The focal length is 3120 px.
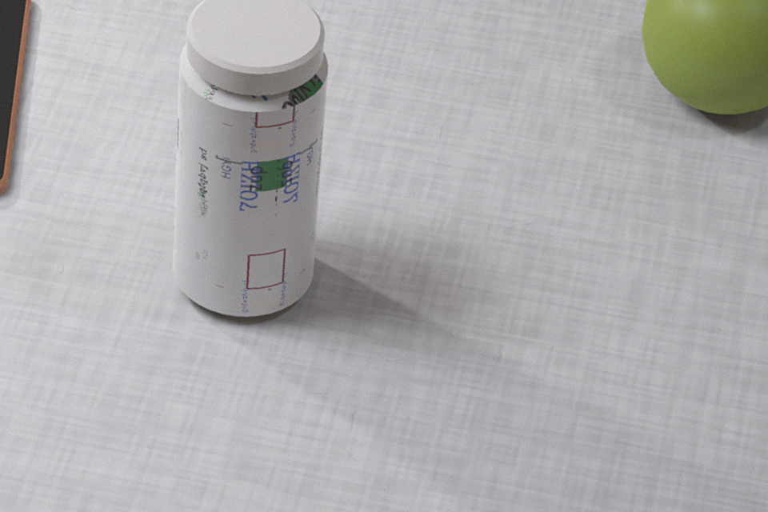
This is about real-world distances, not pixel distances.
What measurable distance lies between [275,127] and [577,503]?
0.654 feet

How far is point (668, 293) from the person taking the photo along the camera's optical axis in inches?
54.78

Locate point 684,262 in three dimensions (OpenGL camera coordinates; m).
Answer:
(0.135, -0.003, -1.407)

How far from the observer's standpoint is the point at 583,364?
135.4 centimetres

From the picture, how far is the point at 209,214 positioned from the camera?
1.319 metres

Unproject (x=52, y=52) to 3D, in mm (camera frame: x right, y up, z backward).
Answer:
(-158, 97, -1486)

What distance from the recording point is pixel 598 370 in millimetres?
1352

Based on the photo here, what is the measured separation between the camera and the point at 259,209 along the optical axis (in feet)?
4.303

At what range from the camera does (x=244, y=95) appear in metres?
1.275

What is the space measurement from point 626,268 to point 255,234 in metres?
0.183

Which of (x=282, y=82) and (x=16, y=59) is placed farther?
(x=16, y=59)

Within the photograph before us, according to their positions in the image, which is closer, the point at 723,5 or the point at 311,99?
the point at 311,99

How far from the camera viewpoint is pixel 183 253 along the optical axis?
1.347 metres

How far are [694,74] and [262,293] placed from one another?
243 mm

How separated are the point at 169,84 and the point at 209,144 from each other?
18.7cm

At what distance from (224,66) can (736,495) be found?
10.96 inches

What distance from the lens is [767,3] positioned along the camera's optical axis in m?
1.439

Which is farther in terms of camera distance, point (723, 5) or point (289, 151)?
point (723, 5)

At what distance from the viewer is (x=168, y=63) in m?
1.486

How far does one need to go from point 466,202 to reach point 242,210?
0.152 meters

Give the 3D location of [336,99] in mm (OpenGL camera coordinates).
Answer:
(-23, 74, -1475)
